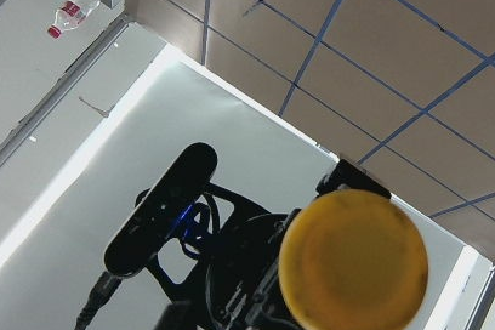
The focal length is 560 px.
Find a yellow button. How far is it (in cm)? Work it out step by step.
Pixel: (352, 260)
Edges: (299, 215), (407, 323)
Apparent size = √((407 − 299)² + (323 − 215)²) = 153 px
True size ≈ 5.1 cm
Depth = focal length × true size ÷ apparent size = 560 × 5.1 ÷ 153 = 18.7 cm
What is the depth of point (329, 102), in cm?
124.7
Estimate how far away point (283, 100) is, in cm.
138.2
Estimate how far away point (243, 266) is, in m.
0.292
